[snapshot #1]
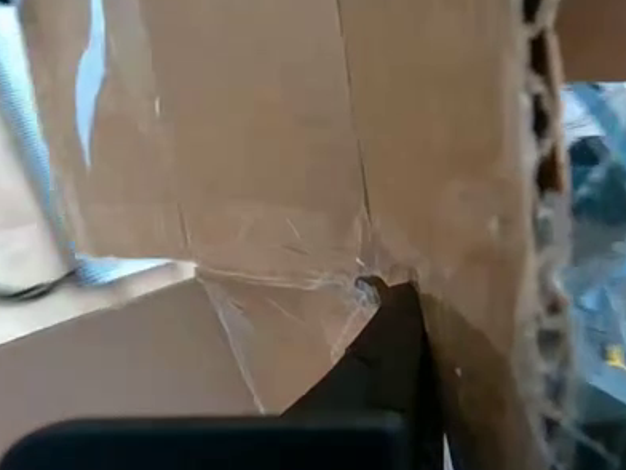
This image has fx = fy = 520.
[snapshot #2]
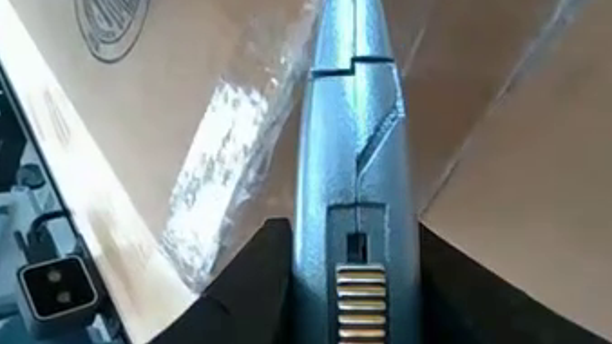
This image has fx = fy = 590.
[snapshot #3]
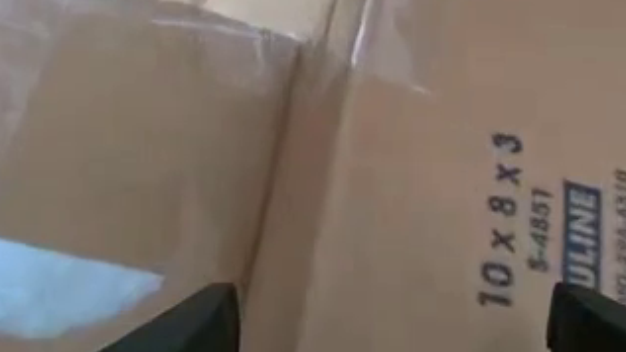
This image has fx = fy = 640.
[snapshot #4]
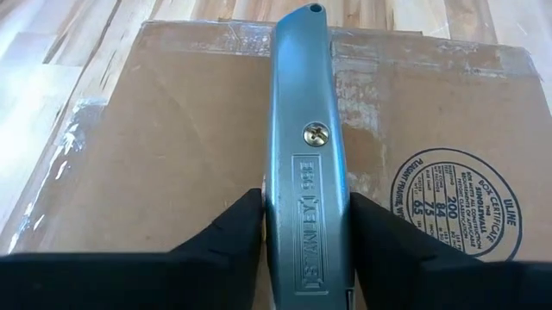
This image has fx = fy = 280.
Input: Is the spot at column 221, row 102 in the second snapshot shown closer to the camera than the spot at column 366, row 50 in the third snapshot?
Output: No.
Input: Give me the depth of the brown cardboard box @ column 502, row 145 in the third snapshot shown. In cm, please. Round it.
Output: 13 centimetres.
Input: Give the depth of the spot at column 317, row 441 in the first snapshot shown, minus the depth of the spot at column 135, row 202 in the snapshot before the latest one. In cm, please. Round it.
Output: -16 centimetres.
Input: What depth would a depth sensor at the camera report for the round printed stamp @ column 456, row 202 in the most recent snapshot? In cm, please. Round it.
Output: 11 centimetres.
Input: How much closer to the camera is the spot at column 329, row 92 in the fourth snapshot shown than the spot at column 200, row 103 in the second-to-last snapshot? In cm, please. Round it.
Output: 10 centimetres.
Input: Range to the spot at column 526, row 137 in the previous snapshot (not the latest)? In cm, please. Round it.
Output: 13 centimetres.
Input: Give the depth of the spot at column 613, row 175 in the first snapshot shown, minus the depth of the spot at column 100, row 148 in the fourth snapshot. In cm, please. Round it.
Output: 192 centimetres.
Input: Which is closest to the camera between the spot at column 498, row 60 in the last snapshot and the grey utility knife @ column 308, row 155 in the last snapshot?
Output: The grey utility knife @ column 308, row 155 in the last snapshot.
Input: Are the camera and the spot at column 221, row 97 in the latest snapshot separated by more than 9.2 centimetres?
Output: Yes.
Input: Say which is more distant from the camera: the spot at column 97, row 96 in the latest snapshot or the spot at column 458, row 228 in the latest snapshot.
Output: The spot at column 97, row 96 in the latest snapshot.
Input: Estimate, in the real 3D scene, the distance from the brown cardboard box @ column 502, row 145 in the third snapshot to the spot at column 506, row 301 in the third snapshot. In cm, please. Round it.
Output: 3 centimetres.
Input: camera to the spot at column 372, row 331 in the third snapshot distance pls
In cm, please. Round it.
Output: 11 centimetres.
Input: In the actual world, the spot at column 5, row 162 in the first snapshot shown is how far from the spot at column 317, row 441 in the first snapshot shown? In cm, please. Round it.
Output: 47 centimetres.
